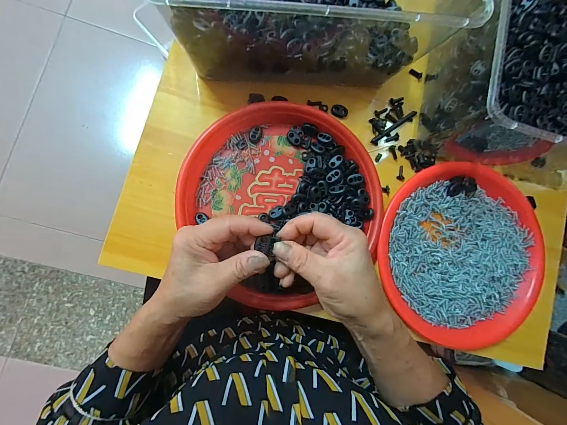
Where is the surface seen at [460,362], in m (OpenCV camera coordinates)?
(0.500, 0.423, 0.778)

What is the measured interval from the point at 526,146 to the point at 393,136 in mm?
176

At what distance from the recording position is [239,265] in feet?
0.782

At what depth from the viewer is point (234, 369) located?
23.3 centimetres

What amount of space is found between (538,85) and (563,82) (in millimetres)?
40

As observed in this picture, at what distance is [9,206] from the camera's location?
0.810 metres

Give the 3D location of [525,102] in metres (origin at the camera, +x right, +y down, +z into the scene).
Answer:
(0.301, -0.136, 0.343)

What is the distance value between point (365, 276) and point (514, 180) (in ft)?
1.098

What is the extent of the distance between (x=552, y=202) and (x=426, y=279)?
0.818 ft

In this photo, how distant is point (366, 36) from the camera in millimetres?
311

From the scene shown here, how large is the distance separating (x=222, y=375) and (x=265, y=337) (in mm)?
105

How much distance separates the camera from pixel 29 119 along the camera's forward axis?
0.814 metres

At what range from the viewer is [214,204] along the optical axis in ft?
1.100

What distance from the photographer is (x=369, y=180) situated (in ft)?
1.125

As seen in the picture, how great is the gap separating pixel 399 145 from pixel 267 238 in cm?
24.2

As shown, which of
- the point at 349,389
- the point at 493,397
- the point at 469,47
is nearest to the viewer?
the point at 349,389

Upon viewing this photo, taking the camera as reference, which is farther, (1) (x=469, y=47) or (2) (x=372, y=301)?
(1) (x=469, y=47)

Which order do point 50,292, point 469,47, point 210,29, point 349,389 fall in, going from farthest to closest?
point 50,292, point 469,47, point 210,29, point 349,389

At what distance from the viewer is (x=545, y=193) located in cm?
41.5

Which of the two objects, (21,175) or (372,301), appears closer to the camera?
(372,301)

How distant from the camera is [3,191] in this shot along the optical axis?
2.602ft

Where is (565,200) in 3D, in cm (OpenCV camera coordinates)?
(41.9, -1.7, 41.0)

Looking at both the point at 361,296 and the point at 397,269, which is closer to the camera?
the point at 361,296
